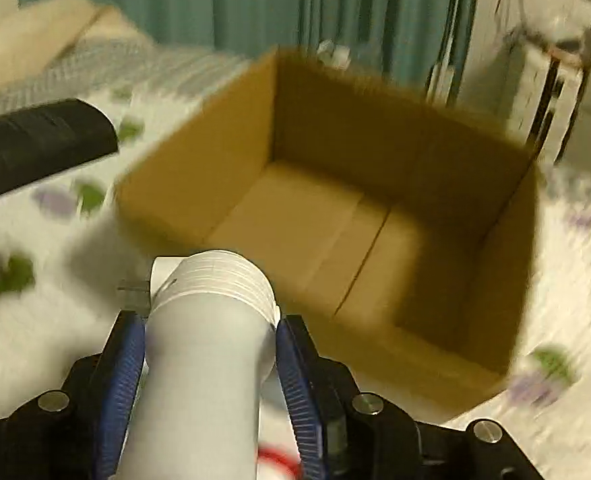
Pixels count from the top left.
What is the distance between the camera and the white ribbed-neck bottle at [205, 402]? 9.0 cm
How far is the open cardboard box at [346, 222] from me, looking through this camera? 34.3 cm
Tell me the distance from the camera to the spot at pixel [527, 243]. 22.7 cm
